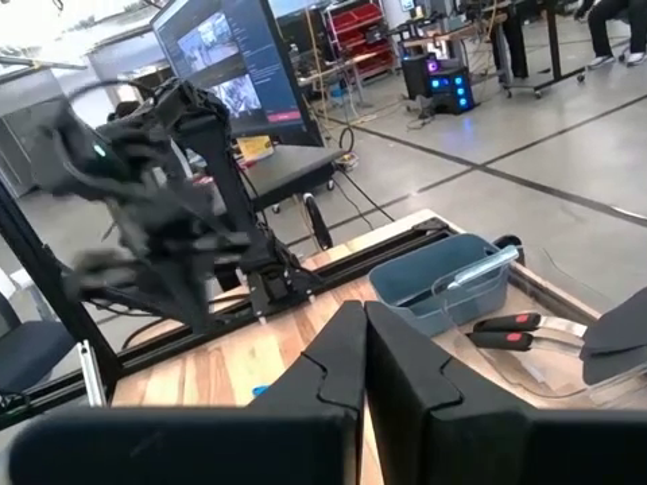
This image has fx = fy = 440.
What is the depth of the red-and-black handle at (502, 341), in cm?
59.7
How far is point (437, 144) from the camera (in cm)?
431.1
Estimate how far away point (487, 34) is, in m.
4.96
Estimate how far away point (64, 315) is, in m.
0.78
